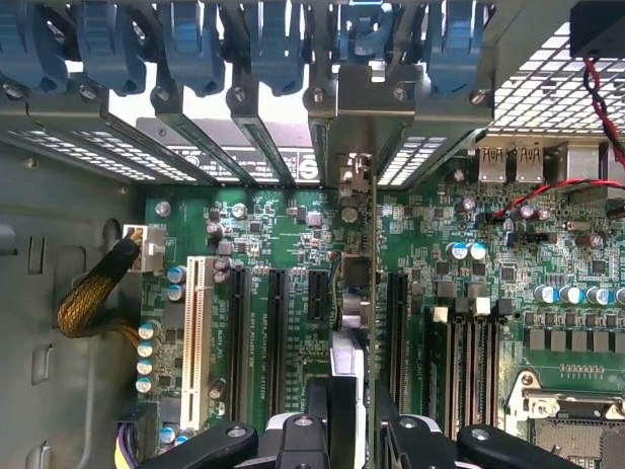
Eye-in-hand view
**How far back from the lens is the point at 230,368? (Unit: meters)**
0.208 m

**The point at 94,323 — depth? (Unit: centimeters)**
17.4 cm

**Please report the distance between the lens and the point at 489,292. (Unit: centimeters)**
20.5 cm

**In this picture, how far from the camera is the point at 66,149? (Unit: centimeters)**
14.3 cm

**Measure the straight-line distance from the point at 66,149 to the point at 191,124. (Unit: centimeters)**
6.0 cm

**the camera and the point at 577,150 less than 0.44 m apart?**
yes

